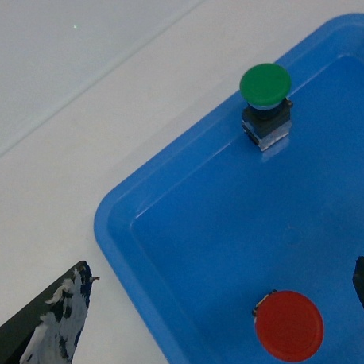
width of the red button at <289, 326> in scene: 37 millimetres
